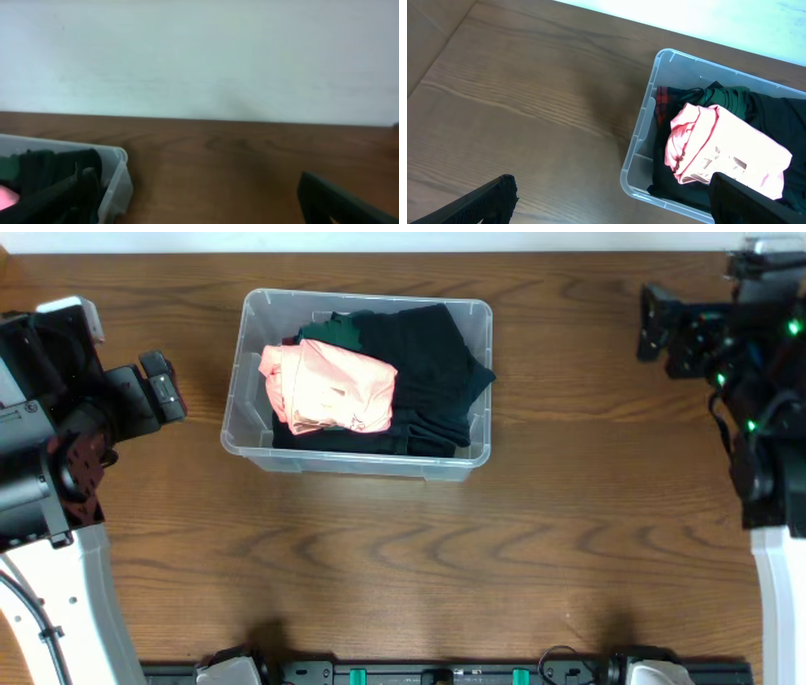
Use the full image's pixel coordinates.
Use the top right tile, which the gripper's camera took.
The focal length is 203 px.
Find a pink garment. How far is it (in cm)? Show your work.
Location: (725, 149)
Edges: (668, 139), (791, 159)
Apparent span = sqrt((791 - 668)^2 + (159 - 139)^2) = 125 px
Actual span: about 18.9 cm
Depth = focal length * actual span / apparent span = 203 * 18.9 / 125 = 30.7 cm
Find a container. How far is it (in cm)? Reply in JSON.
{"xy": [641, 168], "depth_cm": 43.6}
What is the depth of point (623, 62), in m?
0.529
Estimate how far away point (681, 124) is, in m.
0.308
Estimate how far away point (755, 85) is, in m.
0.390
